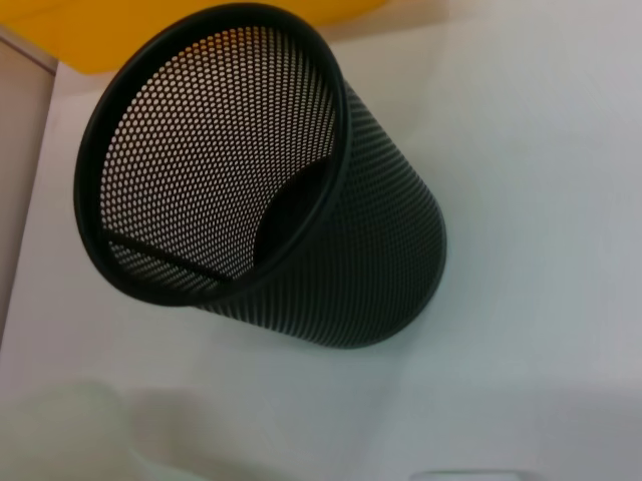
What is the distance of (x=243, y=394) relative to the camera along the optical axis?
249 mm

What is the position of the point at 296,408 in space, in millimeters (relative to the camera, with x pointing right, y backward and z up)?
(-7, -237, -64)

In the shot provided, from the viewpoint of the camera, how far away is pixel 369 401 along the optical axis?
22.6cm

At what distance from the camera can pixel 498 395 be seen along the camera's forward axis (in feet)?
0.680

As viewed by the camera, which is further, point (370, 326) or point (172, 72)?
point (370, 326)

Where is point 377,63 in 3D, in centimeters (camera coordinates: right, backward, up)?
(2.8, -26.6, 7.8)

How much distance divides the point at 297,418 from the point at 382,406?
0.035 meters

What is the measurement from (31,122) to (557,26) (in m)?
0.277

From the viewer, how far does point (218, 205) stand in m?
0.227

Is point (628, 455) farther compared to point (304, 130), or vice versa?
point (304, 130)

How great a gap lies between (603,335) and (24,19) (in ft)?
0.906

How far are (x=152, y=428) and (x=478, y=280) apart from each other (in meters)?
0.151

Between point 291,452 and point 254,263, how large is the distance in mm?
76

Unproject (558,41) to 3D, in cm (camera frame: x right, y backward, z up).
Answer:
(9.2, -23.3, 7.6)

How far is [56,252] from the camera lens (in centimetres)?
31.9

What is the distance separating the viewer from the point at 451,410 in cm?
21.2

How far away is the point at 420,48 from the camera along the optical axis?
0.259m

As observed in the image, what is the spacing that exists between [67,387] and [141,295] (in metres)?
0.163

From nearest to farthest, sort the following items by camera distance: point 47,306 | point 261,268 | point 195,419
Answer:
point 261,268, point 195,419, point 47,306

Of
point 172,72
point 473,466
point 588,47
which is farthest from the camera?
point 588,47

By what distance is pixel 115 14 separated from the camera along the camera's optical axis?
0.911 feet

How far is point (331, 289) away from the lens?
16.8 cm
